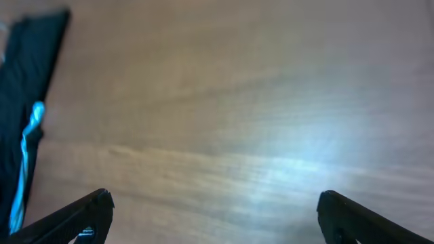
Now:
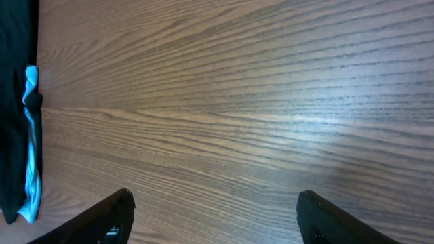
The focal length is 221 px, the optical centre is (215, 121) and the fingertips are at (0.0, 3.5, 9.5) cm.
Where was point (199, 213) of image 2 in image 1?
[191, 240]
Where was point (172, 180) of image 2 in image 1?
[169, 211]
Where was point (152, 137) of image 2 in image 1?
[153, 173]
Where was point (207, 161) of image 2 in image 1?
[202, 194]
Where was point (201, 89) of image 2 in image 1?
[200, 134]
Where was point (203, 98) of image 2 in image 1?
[202, 141]
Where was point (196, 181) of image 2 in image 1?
[191, 211]
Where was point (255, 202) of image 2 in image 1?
[243, 228]
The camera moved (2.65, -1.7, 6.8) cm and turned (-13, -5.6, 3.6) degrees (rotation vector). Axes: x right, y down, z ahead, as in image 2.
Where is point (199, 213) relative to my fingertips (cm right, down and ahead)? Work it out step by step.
Same point in image 1: (191, 240)
Lens distortion: small
With the camera's turn undone = (191, 240) rotated by (13, 5.6, -3.6) degrees = (219, 182)
Shift in y = 182 - 213 = -31 px
Pixels from centre = 182 - 121 = 61 px
Depth = (focal length · move down - pixels from centre · move ahead) / shift = (221 · (-1.7) - 61 · 6.8) / (-31) = (-375.7 - 414.8) / (-31) = -790.5 / (-31) = 25.5 cm
Right of the camera ≈ -1.9 cm
Down from the camera ≈ 10.8 cm
Offset = (right, down, depth) - fingertips = (-1.9, 10.8, 25.5) - (0.0, 3.5, 9.5) = (-1.9, 7.3, 16.0) cm
Between the fingers? no
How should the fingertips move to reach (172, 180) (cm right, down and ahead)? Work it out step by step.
Same point in image 1: (169, 211)
Lens distortion: small
With the camera's turn undone = (169, 211) rotated by (13, 5.6, -3.6) degrees = (197, 158)
Shift in x = 197 - 172 = 25 px
Pixels from centre = 197 - 215 = -18 px
Depth = (focal length · move right - pixels from centre · move ahead) / shift = (221 · 2.65 - (-18) · 6.8) / 25 = (585.65 - (-122.4)) / 25 = 708.05 / 25 = 28.3 cm
Right of the camera = (x - centre x) · depth / focal length = (172 - 215) · 28.3 / 221 = -5.5 cm
Down from the camera = (y - centre y) · depth / focal length = (180 - 121) · 28.3 / 221 = 7.6 cm
Offset = (right, down, depth) - fingertips = (-5.5, 7.6, 28.3) - (0.0, 3.5, 9.5) = (-5.5, 4.1, 18.8) cm
Between the fingers? no
